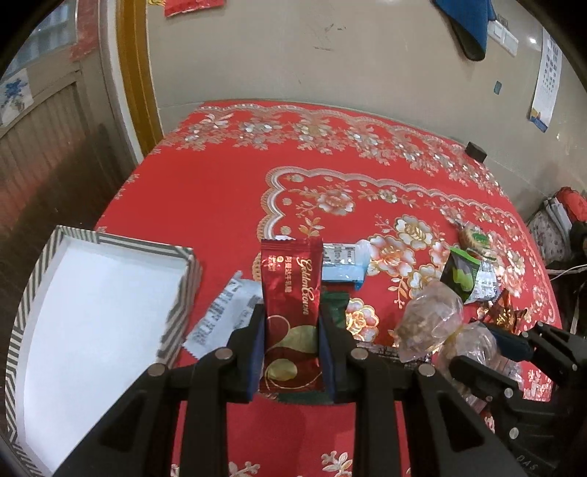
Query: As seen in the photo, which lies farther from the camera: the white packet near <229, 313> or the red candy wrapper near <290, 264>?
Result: white packet
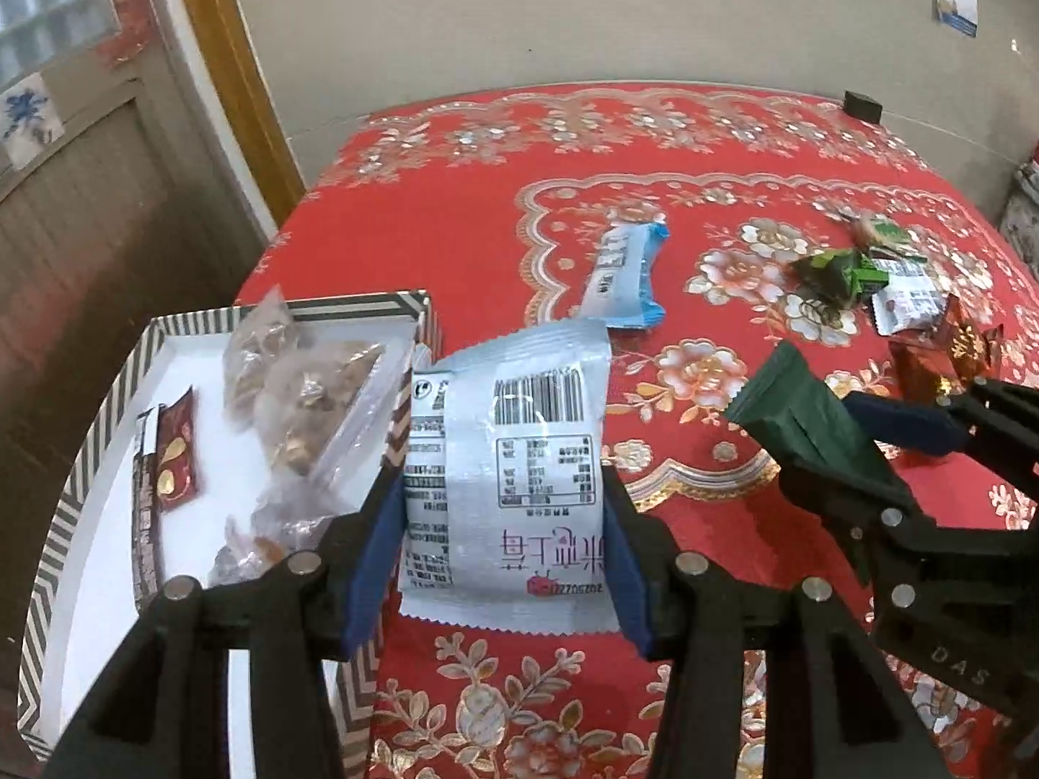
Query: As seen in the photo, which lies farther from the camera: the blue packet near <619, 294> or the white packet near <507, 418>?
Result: blue packet
